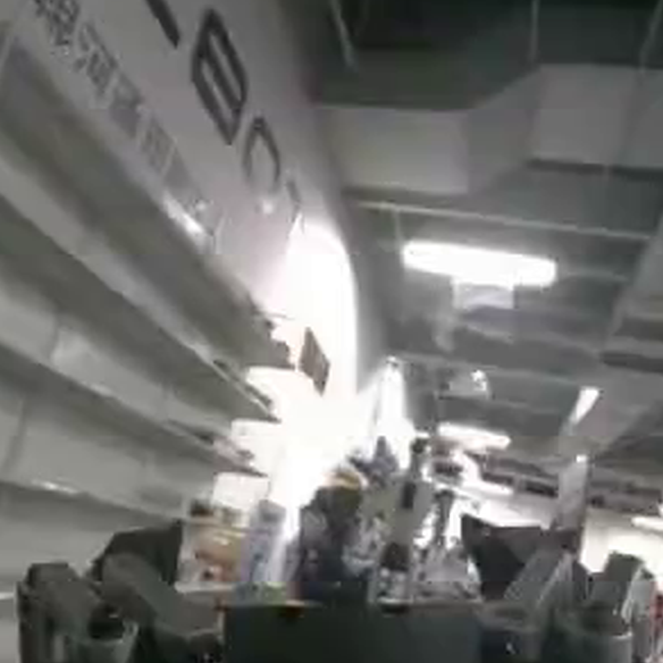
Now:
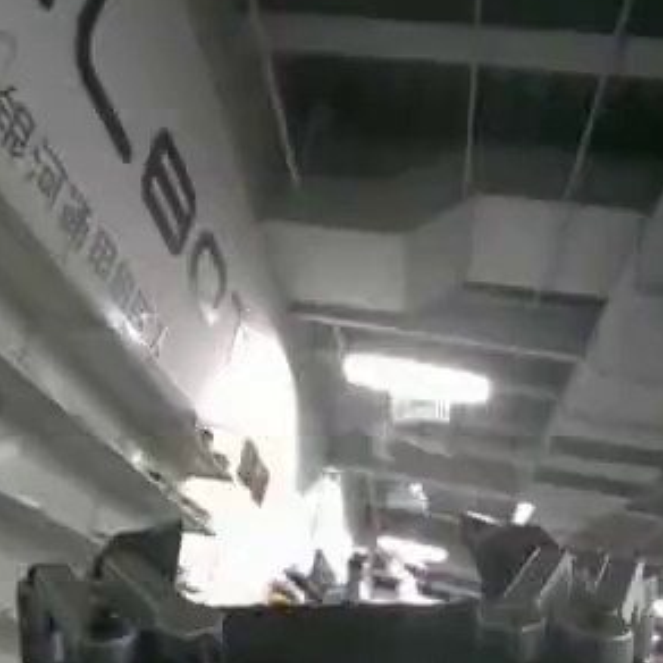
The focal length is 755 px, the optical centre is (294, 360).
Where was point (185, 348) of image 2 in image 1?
[242, 238]
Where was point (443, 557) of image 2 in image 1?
[506, 443]
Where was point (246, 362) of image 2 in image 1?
[303, 251]
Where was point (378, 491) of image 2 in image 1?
[439, 379]
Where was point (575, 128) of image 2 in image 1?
out of view
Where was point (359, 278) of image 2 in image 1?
[419, 160]
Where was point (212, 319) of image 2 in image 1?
[268, 208]
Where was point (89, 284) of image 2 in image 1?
[144, 175]
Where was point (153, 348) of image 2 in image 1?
[211, 238]
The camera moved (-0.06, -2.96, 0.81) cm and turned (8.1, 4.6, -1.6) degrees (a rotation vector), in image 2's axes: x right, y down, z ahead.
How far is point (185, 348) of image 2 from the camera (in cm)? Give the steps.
In image 1: (242, 238)
Lens distortion: small
Corrected for the turn = (242, 238) rotated by (-8.1, -4.6, 1.6) degrees = (184, 343)
Shift in y = 343 − 348 = -5 px, too small to triangulate
Depth ≈ 443.8 cm
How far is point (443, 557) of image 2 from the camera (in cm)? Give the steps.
In image 1: (506, 443)
Lens distortion: small
Corrected for the turn = (506, 443) rotated by (-8.1, -4.6, 1.6) degrees = (443, 556)
Shift in y = 556 − 557 = -1 px, too small to triangulate
Depth ≈ 917.0 cm
